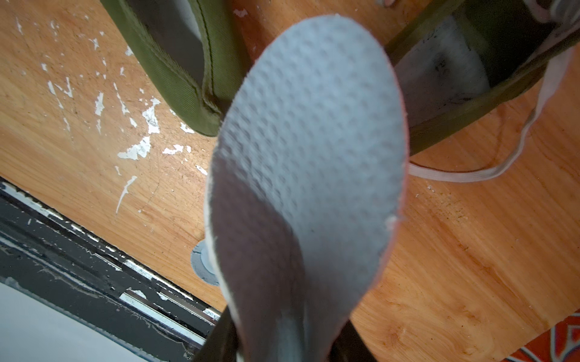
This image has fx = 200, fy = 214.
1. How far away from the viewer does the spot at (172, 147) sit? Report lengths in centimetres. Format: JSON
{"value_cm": 20.5}
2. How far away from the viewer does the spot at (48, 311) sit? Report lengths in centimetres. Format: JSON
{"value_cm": 26.5}
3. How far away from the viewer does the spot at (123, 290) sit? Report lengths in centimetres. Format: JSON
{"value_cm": 26.0}
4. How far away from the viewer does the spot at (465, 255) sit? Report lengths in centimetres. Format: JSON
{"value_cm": 24.4}
